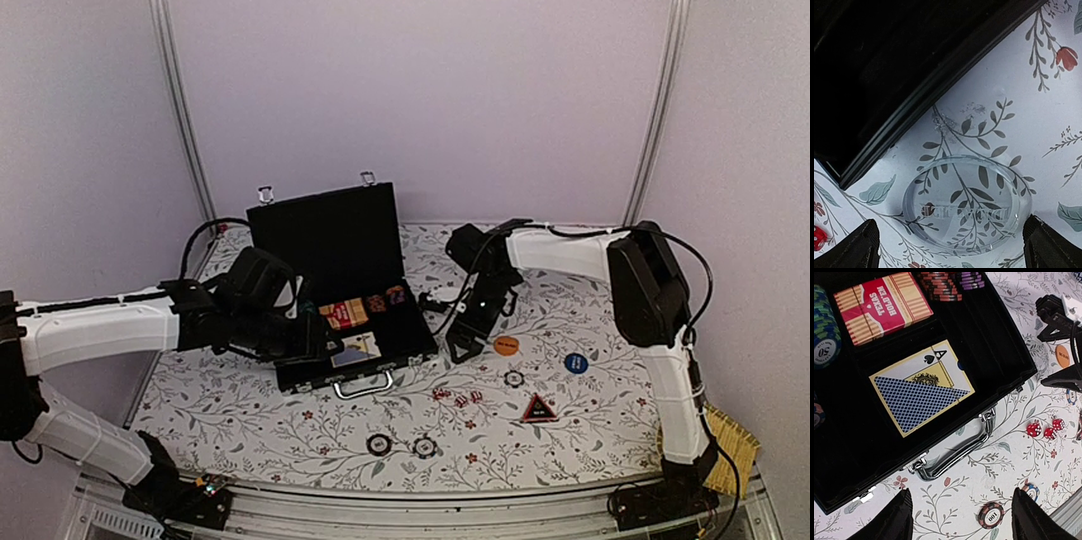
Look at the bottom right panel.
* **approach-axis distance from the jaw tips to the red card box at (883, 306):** 5 in
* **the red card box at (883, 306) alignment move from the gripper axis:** left: 3 in / up: 4 in
